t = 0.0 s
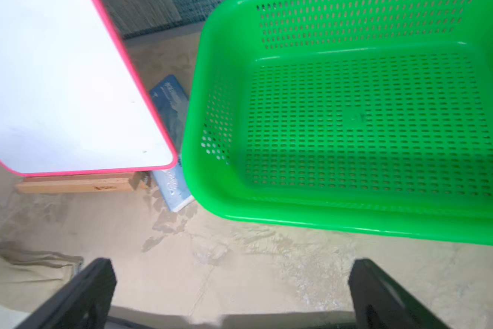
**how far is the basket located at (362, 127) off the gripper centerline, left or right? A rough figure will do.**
My estimate is 165 millimetres to the right.

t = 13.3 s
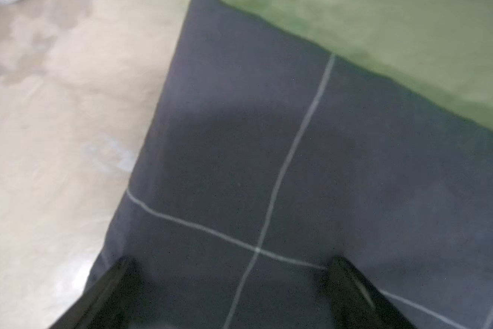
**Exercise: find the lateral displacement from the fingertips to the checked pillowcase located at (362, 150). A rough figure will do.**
Close to 49 millimetres to the right.

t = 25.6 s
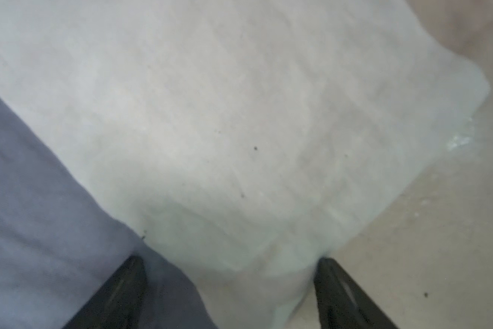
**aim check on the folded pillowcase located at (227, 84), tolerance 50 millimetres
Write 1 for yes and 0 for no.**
0

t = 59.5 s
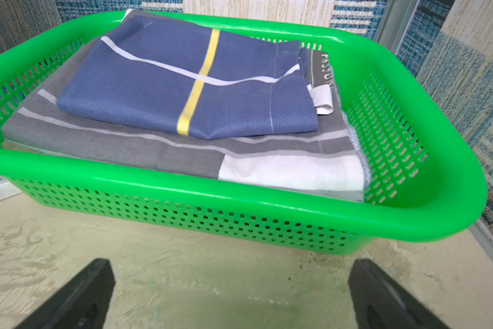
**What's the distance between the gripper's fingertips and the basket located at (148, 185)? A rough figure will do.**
About 67 millimetres from the basket located at (148, 185).

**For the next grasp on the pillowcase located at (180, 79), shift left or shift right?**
Easy: left.

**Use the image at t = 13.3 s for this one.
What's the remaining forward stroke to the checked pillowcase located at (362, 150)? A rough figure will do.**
Approx. 21 millimetres.

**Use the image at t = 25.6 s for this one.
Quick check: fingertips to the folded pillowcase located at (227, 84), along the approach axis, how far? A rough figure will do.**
25 millimetres from the fingertips.

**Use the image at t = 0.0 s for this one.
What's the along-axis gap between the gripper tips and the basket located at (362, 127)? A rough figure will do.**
About 232 millimetres, forward only.

